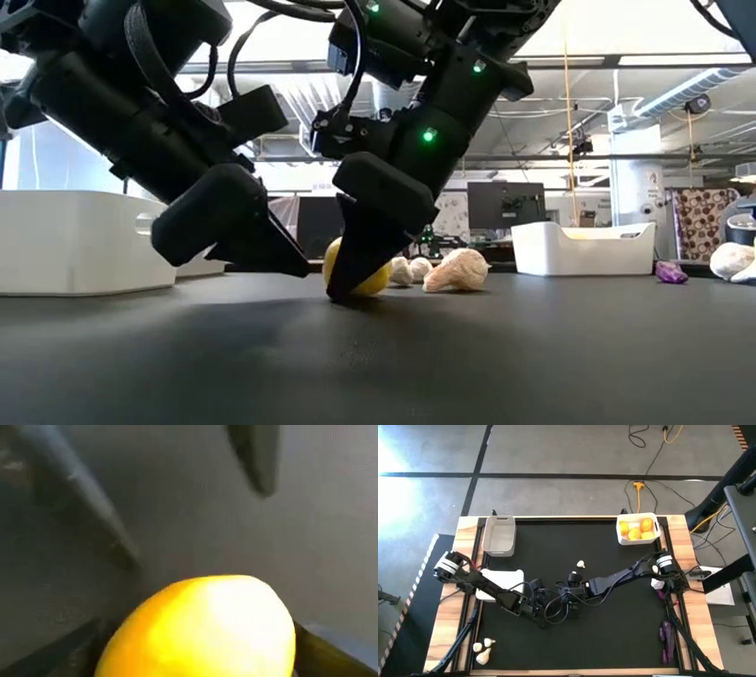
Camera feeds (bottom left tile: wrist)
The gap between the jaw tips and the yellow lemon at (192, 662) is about 39 mm.
